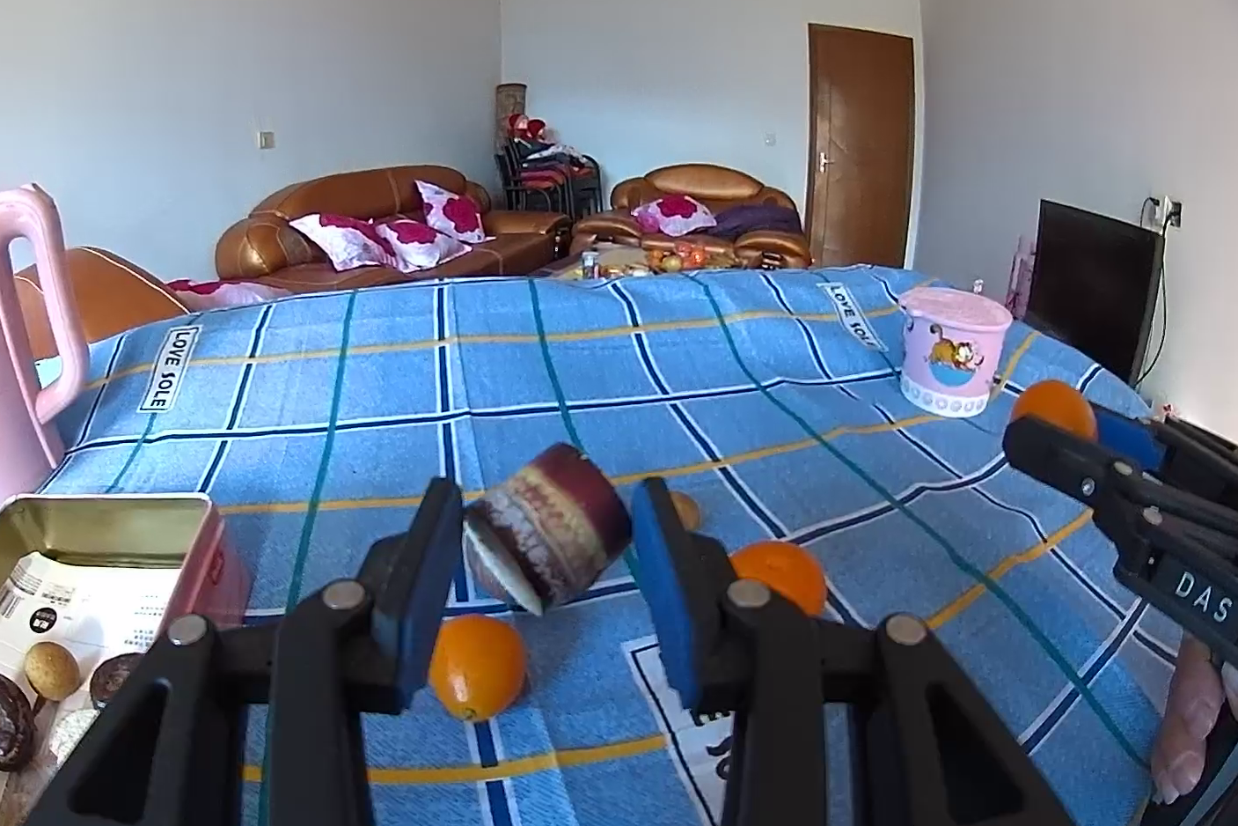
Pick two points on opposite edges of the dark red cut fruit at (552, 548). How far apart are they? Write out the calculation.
Physical size ≈ 3.2 cm
Opposite edges: (505, 478), (583, 594)
Size in the image = sqrt((583 - 505)^2 + (594 - 478)^2) = 140 px
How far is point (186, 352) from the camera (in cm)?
37.8
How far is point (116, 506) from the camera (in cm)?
19.1
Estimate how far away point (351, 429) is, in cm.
33.5
